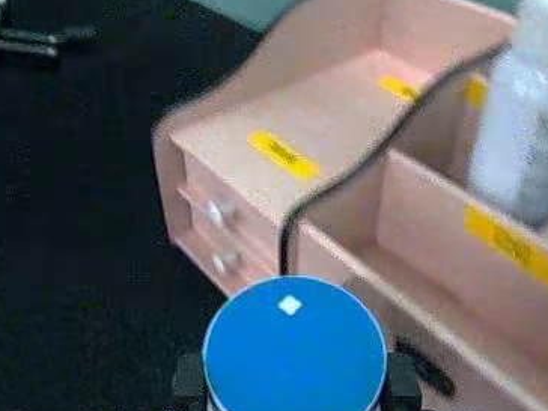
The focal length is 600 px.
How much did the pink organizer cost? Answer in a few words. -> Can't tell from the photo.
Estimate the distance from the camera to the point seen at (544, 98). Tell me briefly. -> About 22.7cm from the camera.
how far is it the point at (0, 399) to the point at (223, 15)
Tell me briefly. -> Around 48.9cm, point to point.
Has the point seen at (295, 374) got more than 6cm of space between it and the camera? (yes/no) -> Yes.
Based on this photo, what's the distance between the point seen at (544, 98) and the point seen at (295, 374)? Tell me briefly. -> Around 15.1cm.
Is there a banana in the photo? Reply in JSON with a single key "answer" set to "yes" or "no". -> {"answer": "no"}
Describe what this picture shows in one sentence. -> A pink desktop organizer with small drawers, open compartments and yellow labels sits on a black surface, with a round blue-topped object in front of it and a whitish bottle-like object at the right.
